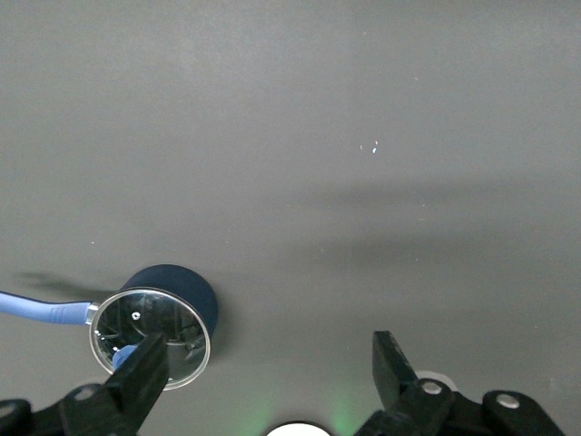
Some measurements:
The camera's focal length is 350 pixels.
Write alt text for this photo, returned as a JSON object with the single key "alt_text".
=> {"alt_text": "A dark blue pot with a clear lid and a light blue handle on a plain grey surface, with black gripper fingers at the bottom of the view."}
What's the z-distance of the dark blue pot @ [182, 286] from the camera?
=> The camera depth at the dark blue pot @ [182, 286] is 51.8 cm.
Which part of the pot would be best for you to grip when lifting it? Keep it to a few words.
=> Its long blue handle.
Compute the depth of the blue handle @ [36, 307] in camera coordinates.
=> The distance between the camera and the blue handle @ [36, 307] comes out to 48.2 cm.
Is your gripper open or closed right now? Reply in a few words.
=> It's open.
